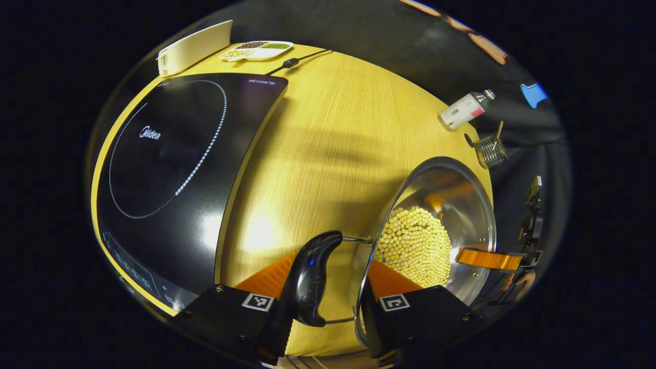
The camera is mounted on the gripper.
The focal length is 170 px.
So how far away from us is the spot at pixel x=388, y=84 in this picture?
Close to 293 mm.
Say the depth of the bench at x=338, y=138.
It's roughly 213 mm from the lens.
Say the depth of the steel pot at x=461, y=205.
That's 186 mm.
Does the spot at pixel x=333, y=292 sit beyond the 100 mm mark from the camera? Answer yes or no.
Yes
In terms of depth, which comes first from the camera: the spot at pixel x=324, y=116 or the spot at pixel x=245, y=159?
The spot at pixel x=245, y=159 is nearer.
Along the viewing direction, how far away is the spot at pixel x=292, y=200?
The camera is 176 mm from the spot at pixel x=292, y=200.
